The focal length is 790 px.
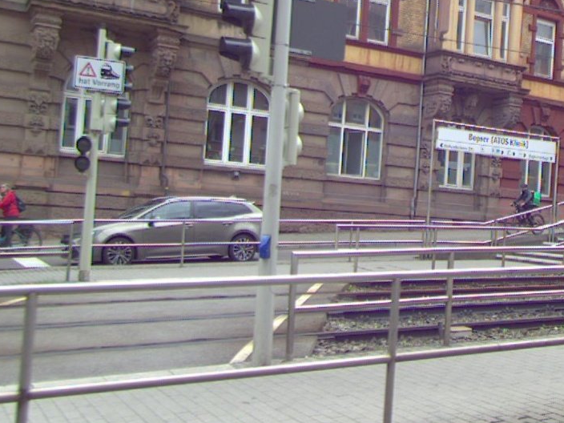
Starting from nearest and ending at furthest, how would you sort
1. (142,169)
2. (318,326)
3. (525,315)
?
(318,326) → (525,315) → (142,169)

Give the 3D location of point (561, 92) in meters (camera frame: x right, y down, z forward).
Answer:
(11.10, -4.52, 29.97)

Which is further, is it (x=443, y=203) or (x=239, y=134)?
(x=443, y=203)

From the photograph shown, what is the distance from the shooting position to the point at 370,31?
30.4 m

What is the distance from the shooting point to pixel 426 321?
344 inches

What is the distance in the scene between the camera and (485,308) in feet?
34.3

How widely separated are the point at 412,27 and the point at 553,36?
264 inches

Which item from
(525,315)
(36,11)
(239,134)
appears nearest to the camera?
(525,315)

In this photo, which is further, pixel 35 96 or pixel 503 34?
pixel 503 34

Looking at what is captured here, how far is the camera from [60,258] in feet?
56.0

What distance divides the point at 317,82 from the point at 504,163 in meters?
8.11

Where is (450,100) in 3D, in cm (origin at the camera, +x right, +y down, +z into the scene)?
(611, -386, 2785)

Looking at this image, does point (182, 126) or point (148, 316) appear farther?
point (182, 126)

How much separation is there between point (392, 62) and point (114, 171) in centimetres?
983

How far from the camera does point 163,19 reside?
74.1 ft

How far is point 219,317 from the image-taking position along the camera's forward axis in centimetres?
880

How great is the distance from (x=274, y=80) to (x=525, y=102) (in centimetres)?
2476

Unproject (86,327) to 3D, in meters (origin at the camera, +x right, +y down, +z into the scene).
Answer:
(-1.87, 1.09, 8.21)

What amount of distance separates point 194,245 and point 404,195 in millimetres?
11455

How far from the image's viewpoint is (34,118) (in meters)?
22.5

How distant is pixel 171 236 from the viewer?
15.9 m

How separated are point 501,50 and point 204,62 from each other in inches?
429

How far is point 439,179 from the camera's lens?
28214 mm
